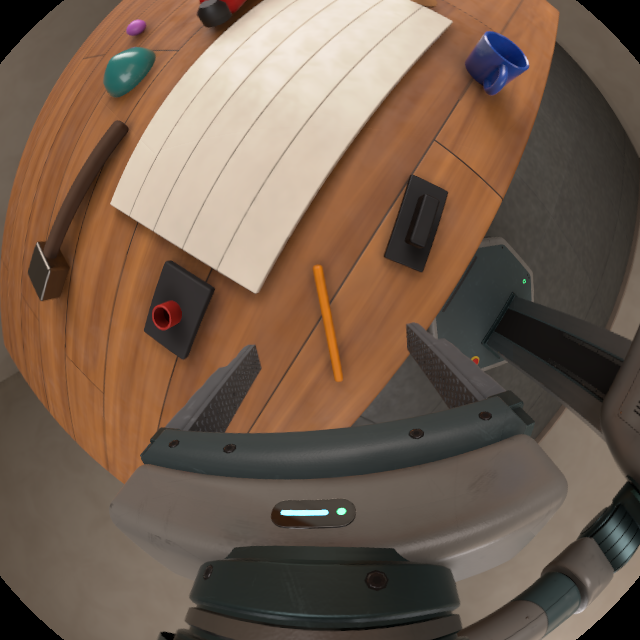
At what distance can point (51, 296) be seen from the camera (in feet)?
0.77

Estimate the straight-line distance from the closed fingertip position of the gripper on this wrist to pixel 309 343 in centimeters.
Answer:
6.4

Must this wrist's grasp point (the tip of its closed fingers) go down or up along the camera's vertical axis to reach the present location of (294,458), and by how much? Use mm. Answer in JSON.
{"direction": "down", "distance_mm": 16}

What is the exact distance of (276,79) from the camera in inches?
6.96

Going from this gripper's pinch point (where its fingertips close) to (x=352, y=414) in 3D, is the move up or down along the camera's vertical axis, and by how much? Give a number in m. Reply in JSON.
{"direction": "down", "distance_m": 0.094}

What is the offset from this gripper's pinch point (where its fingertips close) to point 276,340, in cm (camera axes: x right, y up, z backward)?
(-5.8, 0.1, -6.1)

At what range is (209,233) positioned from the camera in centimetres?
22.8

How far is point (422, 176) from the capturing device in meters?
0.21

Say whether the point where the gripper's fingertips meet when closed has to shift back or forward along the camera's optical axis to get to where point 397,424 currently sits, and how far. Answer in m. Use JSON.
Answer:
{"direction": "back", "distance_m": 0.137}

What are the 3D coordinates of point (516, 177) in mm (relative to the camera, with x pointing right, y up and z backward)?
(1049, 761, -864)

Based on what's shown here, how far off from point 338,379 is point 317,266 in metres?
0.12

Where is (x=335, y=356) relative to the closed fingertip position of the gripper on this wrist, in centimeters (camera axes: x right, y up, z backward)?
(0.7, -1.5, -5.2)

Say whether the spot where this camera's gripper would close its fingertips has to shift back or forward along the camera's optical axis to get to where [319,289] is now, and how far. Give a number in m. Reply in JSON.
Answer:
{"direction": "forward", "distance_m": 0.035}

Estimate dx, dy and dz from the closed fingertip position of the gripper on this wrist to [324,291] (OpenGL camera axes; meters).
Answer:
(-0.005, 0.051, -0.035)

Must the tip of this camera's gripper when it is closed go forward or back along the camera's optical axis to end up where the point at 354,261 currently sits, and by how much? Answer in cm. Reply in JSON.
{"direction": "forward", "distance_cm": 3.5}

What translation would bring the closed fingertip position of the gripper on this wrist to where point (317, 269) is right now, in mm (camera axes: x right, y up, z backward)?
(-12, 72, -29)

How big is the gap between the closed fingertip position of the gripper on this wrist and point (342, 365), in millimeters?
73

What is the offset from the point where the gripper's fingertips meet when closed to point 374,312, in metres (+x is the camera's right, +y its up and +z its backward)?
(0.047, 0.031, -0.048)
